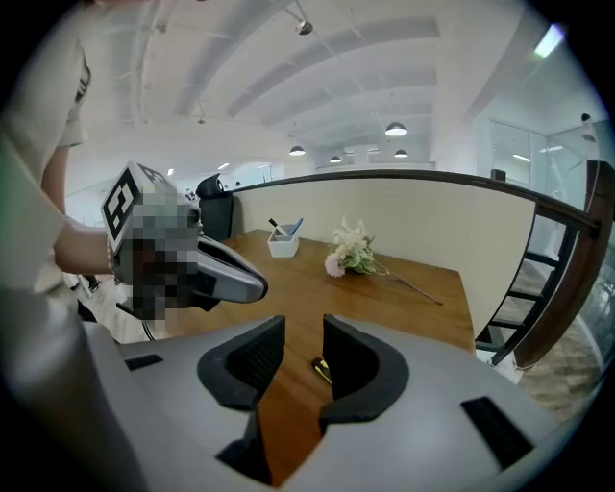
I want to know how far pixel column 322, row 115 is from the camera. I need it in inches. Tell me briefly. The estimated depth of pixel column 322, row 115 from the camera is 145.5 inches.
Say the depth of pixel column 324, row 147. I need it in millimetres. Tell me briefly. The depth of pixel column 324, row 147 is 5106 millimetres.
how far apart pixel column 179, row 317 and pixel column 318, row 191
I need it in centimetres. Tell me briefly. The straight-line distance between pixel column 179, row 317 and pixel column 318, row 191 is 61.7 centimetres.
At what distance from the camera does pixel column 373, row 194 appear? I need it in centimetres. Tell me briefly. Pixel column 373, row 194 appears at a camera distance of 45.8 centimetres.
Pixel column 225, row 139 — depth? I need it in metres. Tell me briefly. The camera is separated from pixel column 225, row 139 by 3.702 metres.
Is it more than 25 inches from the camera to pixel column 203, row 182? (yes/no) Yes
